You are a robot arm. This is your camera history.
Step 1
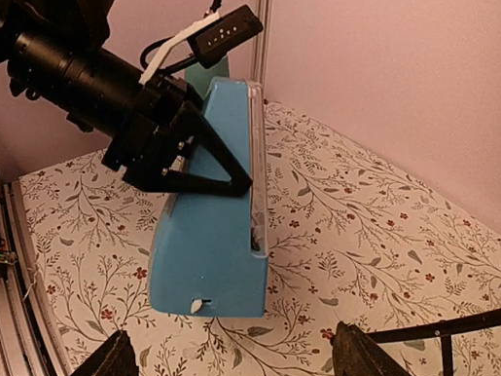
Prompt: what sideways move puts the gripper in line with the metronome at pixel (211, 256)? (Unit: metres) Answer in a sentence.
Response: The left/right gap between the gripper fingers and the metronome at pixel (211, 256) measures 0.017 meters left.

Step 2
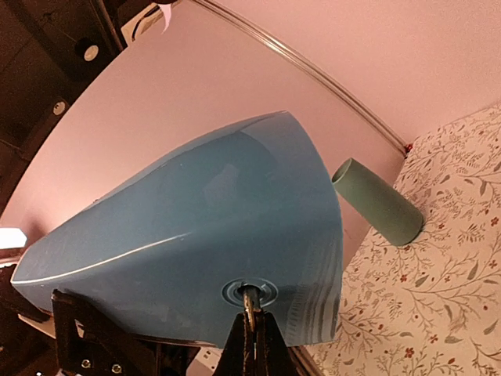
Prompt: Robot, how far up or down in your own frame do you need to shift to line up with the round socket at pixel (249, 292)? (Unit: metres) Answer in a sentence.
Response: In the gripper's frame, the round socket at pixel (249, 292) sits relative to its pointing line, up or down, at 0.015 meters up.

